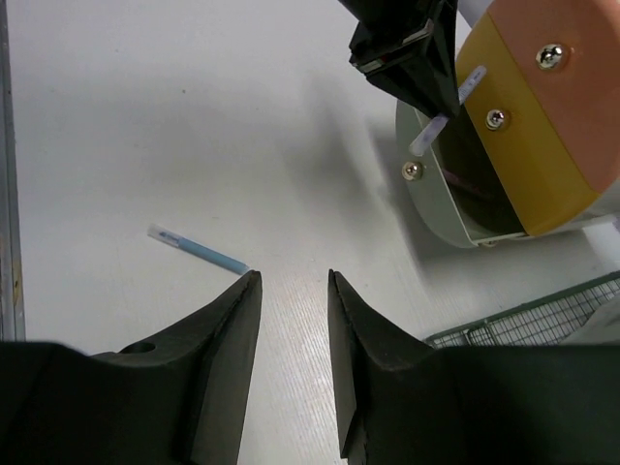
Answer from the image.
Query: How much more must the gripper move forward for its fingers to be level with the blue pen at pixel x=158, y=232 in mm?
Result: 188 millimeters
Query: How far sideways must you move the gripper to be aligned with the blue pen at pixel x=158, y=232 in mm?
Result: left by 164 millimeters
